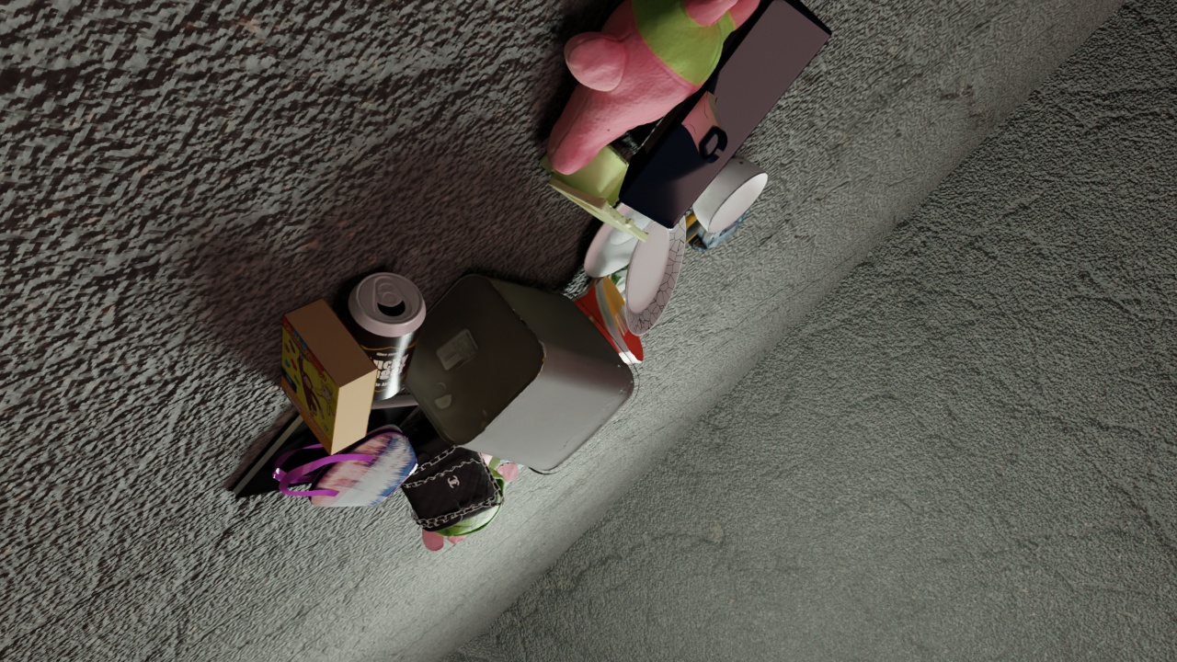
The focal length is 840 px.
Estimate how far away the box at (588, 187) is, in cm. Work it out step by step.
Edge pixels: (541, 163), (647, 235)
True size: about 13.9 cm
Size in the image = sqrt((647 - 541)^2 + (235 - 163)^2) = 128 px
Depth = focal length * true size / size in the image = 840 * 13.9 / 128 = 91.2 cm
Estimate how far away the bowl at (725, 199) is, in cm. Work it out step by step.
Edge pixels: (756, 163), (703, 227)
True size: about 11.8 cm
Size in the image = sqrt((756 - 703)^2 + (227 - 163)^2) = 83 px
Depth = focal length * true size / size in the image = 840 * 11.8 / 83 = 119.4 cm
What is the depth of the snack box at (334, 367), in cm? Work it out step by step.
Edge pixels: (286, 313), (366, 433)
True size: about 13.5 cm
Size in the image = sqrt((366 - 286)^2 + (433 - 313)^2) = 144 px
Depth = focal length * true size / size in the image = 840 * 13.5 / 144 = 78.8 cm
